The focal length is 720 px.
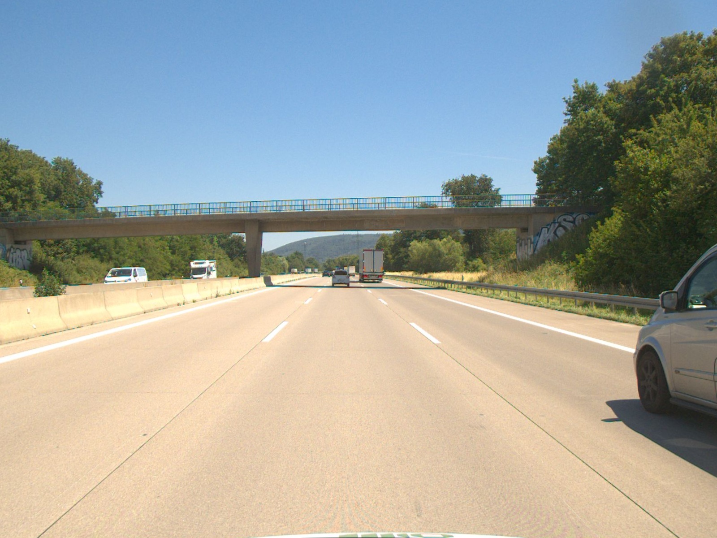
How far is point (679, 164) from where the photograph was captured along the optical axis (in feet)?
88.7

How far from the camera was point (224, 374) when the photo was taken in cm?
1056

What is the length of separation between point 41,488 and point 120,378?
5.24m

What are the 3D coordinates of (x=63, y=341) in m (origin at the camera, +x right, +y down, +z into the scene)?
(-6.20, 1.46, 15.24)

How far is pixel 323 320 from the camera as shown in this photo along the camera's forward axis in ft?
72.2

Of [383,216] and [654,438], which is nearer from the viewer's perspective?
[654,438]

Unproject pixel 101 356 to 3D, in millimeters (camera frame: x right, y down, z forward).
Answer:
(-4523, 1469, 12768)

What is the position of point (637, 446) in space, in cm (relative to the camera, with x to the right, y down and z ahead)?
(247, 150, 642)

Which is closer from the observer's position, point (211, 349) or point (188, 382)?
point (188, 382)

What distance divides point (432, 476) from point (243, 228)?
63393 millimetres

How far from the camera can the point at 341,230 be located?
2595 inches

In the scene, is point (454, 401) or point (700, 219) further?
point (700, 219)

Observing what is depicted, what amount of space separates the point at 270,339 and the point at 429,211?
47.3m

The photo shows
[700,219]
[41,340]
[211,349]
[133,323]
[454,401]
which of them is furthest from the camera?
[700,219]

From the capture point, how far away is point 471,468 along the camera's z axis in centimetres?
560

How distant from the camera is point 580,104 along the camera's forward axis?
2195 inches

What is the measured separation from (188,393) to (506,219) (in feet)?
184

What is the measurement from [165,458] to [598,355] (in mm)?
9587

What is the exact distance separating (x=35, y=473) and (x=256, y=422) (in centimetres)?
237

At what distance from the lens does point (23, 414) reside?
7576 millimetres

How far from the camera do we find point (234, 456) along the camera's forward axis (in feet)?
19.6

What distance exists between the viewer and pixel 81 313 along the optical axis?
63.4 ft

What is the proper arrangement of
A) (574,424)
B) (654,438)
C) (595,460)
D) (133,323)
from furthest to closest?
1. (133,323)
2. (574,424)
3. (654,438)
4. (595,460)
